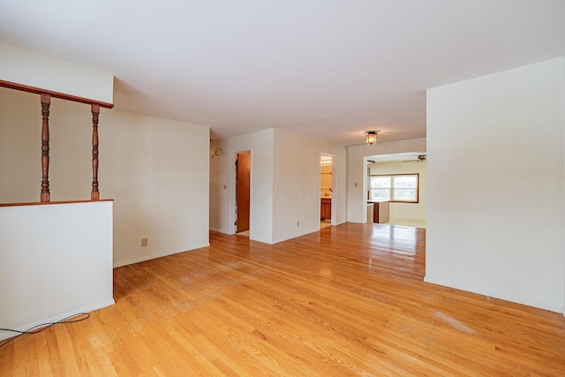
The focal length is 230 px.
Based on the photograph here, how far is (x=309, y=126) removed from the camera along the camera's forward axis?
461 centimetres

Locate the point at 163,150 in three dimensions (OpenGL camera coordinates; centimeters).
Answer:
(-203, 65, -392)

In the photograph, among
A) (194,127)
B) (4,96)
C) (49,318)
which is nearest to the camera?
(49,318)

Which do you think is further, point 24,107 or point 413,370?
point 24,107

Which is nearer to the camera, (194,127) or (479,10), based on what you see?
(479,10)

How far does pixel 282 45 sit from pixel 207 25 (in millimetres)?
597

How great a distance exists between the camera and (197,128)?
4.39 m

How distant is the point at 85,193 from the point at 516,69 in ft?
17.2

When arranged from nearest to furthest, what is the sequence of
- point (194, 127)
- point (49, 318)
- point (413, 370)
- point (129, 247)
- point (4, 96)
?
point (413, 370), point (49, 318), point (4, 96), point (129, 247), point (194, 127)

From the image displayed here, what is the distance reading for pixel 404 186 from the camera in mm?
9523

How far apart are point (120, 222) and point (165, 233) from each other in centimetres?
70

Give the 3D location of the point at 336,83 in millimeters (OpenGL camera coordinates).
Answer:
(618, 1195, -2609)

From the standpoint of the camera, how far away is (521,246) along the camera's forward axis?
2342 mm

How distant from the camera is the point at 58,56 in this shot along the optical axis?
82.2 inches

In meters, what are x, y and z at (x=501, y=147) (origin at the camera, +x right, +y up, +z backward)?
(2.34, 0.44, -2.44)

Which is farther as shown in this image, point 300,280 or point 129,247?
point 129,247

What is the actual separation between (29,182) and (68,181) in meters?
0.37

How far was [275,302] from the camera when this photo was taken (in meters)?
2.38

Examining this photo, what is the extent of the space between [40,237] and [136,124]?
7.11 feet

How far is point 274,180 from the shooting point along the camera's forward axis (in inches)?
185

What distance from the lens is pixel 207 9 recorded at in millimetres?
1527

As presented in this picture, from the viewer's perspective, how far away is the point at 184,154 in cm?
421

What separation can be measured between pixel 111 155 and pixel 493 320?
4.87 metres
